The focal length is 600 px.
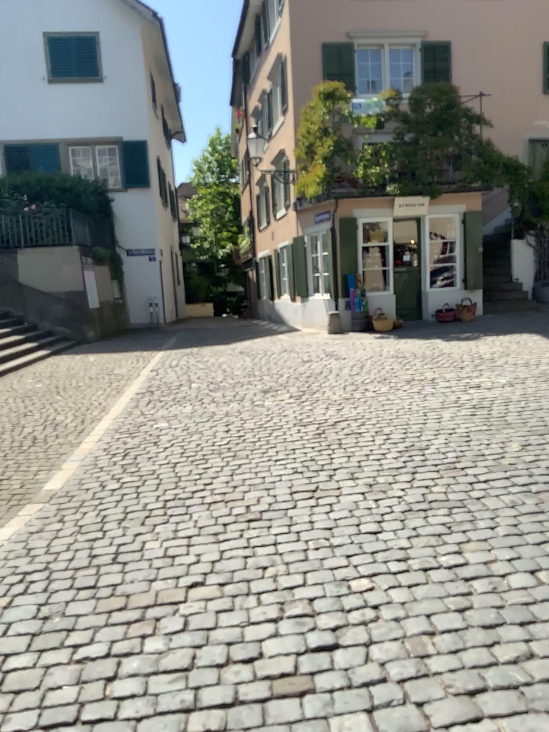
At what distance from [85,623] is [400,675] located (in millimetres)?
1458

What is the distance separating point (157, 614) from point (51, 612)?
0.56 metres

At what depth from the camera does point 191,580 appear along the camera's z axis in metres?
3.09

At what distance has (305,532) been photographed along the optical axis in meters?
3.57

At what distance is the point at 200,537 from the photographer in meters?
3.59

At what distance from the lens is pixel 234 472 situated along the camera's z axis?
469cm

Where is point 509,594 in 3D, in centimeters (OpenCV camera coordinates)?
(105, 104, 271)

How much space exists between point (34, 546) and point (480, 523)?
269 centimetres

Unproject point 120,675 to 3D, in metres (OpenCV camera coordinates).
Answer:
(-0.62, 1.24, 2.40)

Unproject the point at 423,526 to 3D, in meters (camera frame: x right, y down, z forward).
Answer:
(0.86, 0.95, 3.50)

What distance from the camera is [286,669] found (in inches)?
92.0

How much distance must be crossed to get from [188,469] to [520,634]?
2.94 meters

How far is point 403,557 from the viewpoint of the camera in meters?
3.15

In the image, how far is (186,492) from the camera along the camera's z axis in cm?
437

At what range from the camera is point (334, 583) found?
295cm

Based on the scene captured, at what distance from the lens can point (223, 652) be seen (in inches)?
98.0
